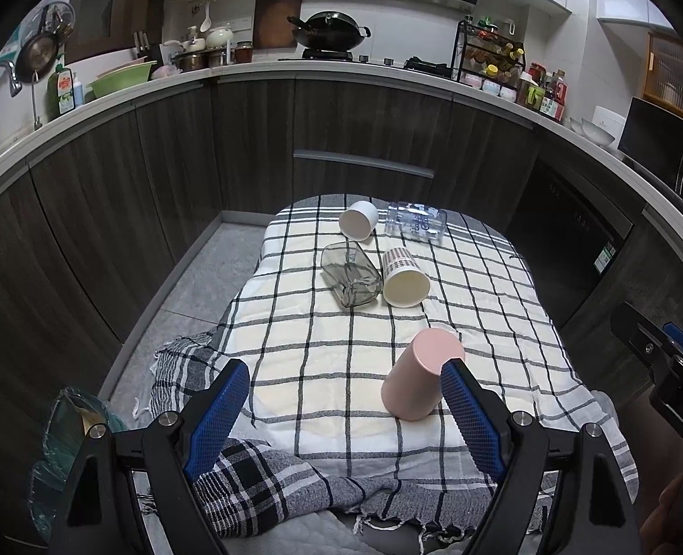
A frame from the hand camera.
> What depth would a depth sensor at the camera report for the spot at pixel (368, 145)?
roughly 102.8 cm
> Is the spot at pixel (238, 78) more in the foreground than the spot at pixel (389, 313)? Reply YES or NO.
NO
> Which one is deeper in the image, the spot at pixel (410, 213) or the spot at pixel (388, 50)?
the spot at pixel (388, 50)
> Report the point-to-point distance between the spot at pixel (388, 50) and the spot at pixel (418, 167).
roughly 79.5 cm
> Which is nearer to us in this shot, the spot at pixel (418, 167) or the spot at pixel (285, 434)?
the spot at pixel (285, 434)
